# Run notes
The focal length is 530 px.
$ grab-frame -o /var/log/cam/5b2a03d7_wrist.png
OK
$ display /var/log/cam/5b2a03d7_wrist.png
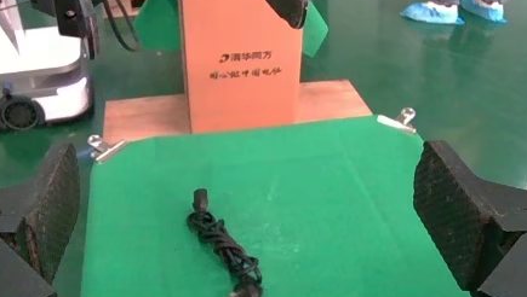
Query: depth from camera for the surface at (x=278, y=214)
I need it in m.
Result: 0.84 meters
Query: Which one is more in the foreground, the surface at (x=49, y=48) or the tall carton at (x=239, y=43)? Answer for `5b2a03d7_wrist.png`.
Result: the tall carton at (x=239, y=43)
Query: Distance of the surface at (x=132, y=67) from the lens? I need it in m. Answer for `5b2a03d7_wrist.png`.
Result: 2.59 meters
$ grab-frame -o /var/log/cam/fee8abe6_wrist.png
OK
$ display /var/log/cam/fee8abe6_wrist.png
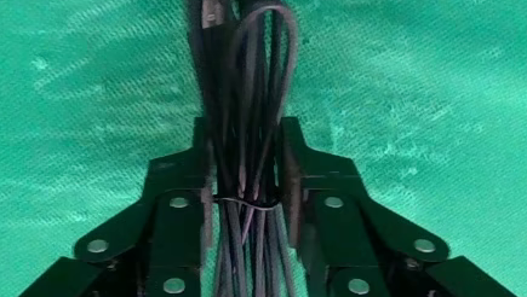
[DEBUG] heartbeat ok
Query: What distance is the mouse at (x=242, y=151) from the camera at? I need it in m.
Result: 0.14 meters
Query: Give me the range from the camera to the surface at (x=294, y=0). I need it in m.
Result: 0.16 meters
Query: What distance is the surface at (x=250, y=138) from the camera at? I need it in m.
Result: 0.14 meters
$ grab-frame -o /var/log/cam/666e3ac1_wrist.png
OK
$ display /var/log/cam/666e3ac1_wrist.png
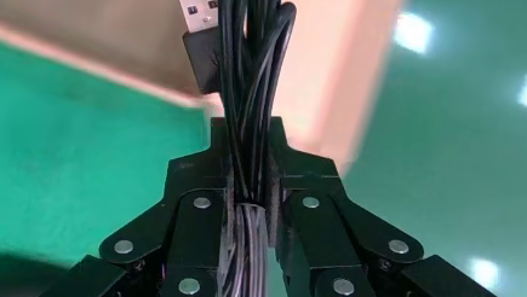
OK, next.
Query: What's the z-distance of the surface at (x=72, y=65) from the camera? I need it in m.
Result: 0.41 meters
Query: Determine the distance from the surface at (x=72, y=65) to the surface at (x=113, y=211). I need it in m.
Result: 0.13 meters
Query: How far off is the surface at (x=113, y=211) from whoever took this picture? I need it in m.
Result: 0.45 meters
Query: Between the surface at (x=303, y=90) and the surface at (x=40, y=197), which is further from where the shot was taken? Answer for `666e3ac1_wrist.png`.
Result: the surface at (x=303, y=90)
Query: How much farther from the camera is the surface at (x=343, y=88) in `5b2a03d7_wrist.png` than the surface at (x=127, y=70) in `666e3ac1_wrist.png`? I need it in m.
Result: 2.03 meters
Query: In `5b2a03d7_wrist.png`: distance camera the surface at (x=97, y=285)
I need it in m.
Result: 0.72 meters
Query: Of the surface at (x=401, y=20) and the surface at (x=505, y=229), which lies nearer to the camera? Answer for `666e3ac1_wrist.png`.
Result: the surface at (x=401, y=20)
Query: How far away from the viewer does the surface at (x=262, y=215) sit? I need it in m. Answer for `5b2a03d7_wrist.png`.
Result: 0.84 meters
